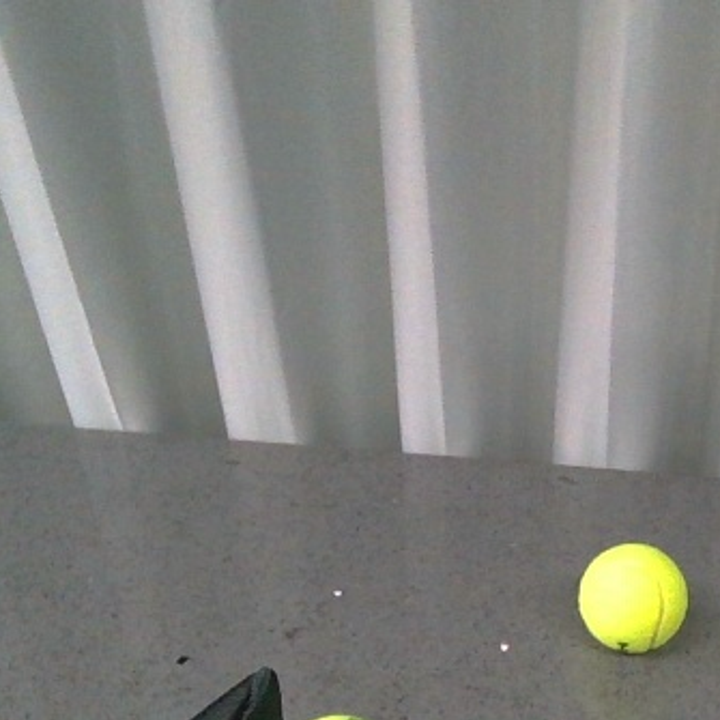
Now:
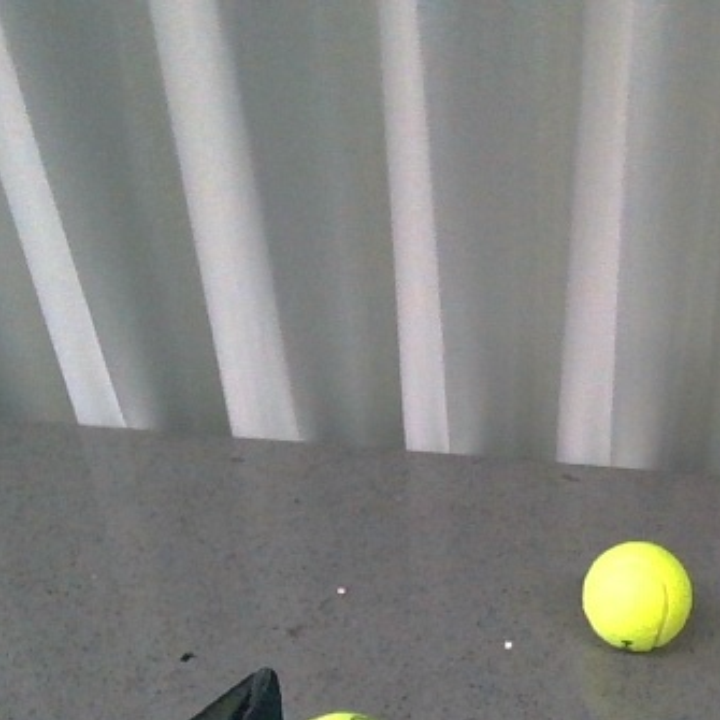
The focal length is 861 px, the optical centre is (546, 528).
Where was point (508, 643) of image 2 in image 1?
[504, 645]
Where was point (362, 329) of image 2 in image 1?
[358, 332]
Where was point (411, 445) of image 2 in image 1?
[408, 448]
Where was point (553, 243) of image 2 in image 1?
[549, 245]
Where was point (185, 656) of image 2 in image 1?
[182, 659]
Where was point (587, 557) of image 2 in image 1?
[583, 559]
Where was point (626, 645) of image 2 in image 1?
[622, 647]
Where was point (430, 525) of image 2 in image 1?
[427, 527]
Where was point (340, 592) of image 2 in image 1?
[336, 594]
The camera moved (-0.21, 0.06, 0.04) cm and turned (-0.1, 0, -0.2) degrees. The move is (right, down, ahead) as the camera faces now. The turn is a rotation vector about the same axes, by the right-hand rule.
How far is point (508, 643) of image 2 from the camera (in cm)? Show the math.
In image 1: (504, 645)
Lens distortion: small
Without the rotation = (504, 645) rotated by (0.1, 0, 0.2) degrees = (504, 643)
Shift in x = 504 - 508 = -4 px, too small to triangulate
Depth: about 53.3 cm
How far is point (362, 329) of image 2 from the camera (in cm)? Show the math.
In image 1: (358, 332)
Lens distortion: small
Without the rotation = (358, 332) rotated by (0.1, 0, 0.2) degrees = (359, 330)
Shift in x = 359 - 362 = -3 px, too small to triangulate
Depth: about 71.2 cm
